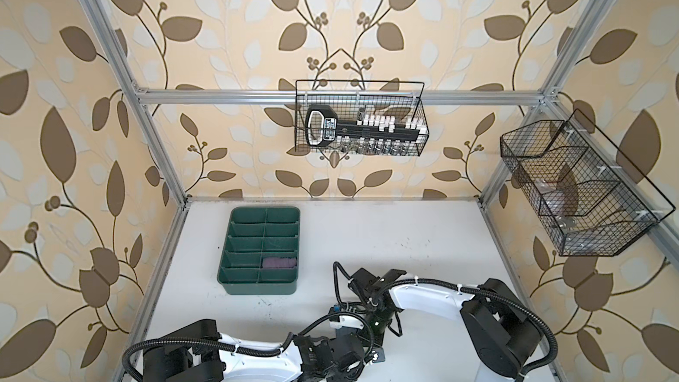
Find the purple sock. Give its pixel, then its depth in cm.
(270, 262), 98.2 cm
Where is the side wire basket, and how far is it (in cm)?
(589, 201), 74.6 cm
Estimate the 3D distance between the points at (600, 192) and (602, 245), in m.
0.147
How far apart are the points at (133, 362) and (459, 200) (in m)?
1.208
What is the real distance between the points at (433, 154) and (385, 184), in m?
0.198
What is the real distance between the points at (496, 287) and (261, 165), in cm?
85.6
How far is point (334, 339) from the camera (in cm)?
64.1
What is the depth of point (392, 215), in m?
1.216
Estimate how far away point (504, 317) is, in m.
0.531
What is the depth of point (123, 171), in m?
0.907
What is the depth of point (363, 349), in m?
0.647
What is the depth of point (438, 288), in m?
0.583
